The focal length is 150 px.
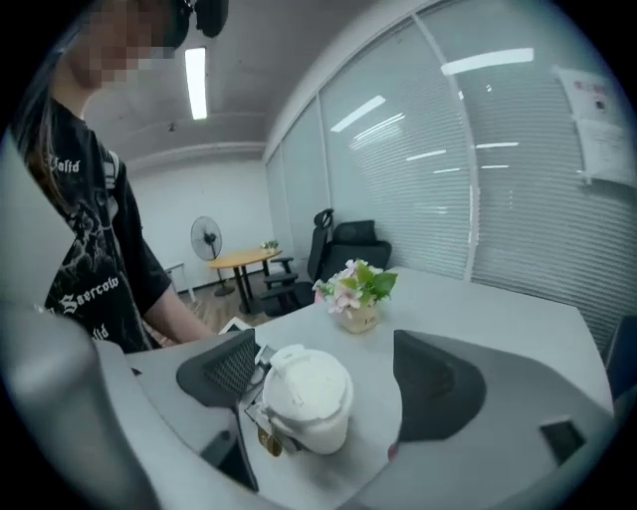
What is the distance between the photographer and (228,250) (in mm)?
3089

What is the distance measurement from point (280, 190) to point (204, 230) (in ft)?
5.43

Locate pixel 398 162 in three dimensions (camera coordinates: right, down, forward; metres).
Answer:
(0.462, -0.567, 0.749)

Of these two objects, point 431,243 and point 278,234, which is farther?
point 278,234

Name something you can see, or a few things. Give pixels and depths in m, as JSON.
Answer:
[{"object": "lid", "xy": [304, 383], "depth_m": 0.104}]

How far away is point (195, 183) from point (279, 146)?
6.781 ft

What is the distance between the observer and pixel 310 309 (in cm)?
57.8

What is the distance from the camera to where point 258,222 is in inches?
130.06

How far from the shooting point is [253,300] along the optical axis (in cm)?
232.5

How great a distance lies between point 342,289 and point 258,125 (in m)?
4.03

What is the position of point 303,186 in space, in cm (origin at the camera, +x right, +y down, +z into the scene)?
(-22.7, -90.7, 179.7)

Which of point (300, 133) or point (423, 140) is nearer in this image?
point (423, 140)

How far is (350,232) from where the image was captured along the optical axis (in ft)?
3.50

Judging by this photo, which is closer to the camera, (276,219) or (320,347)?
(320,347)

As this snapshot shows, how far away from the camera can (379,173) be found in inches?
34.71

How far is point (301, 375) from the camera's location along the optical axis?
0.11m

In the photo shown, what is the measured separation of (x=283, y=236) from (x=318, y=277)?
189.5 cm

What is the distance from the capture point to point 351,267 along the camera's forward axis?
428 mm
